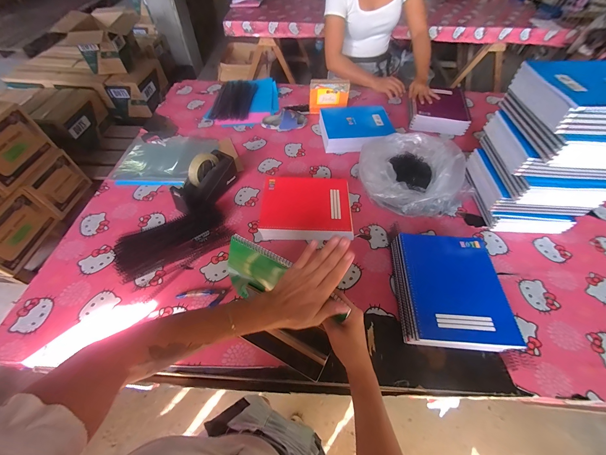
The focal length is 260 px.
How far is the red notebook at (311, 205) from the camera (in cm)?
75.1
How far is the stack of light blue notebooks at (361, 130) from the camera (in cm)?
95.9
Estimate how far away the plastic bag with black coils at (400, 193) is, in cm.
79.0
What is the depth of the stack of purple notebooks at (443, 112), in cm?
107.3
